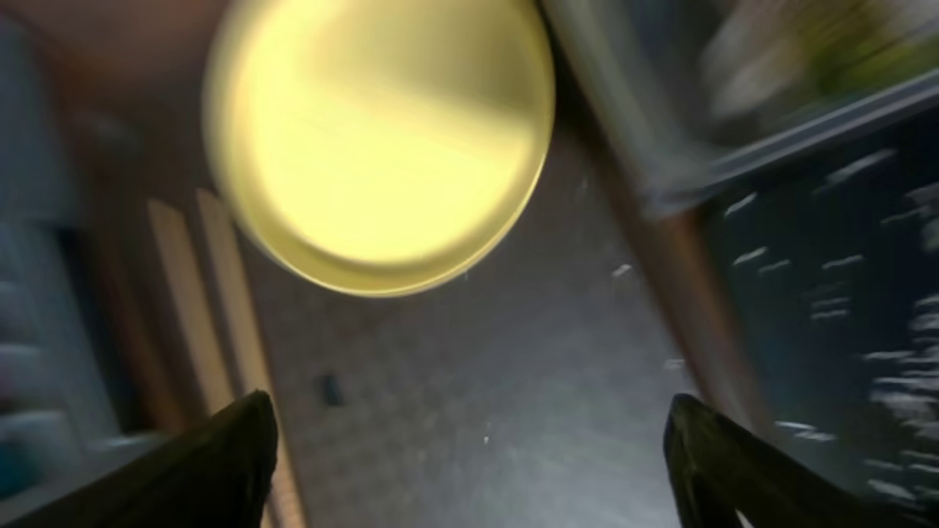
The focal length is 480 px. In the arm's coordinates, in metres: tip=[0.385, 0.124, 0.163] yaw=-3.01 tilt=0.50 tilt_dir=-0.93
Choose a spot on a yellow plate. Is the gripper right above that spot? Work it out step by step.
Yellow plate: at (379, 97)
Spot straight below the gripper: (545, 327)
Error right in the image ≈ -0.094 m
Error up in the image ≈ 0.129 m
Image right, in the arm's axes = (cos(yaw), sin(yaw)) = (cos(-3.01), sin(-3.01)) = (-0.991, -0.131)
Image up, in the arm's axes = (-sin(yaw), cos(yaw)) = (0.131, -0.991)
Move = error right * image right + error up * image up = -0.094 * (-0.991, -0.131) + 0.129 * (0.131, -0.991) = (0.110, -0.116) m
Goal = tip + move = (0.385, 0.124) + (0.110, -0.116) = (0.495, 0.008) m
Distance to move = sqrt(0.110^2 + (-0.116)^2) = 0.160 m
Lined up (within 0.02 m)? 0.160 >= 0.02, so no
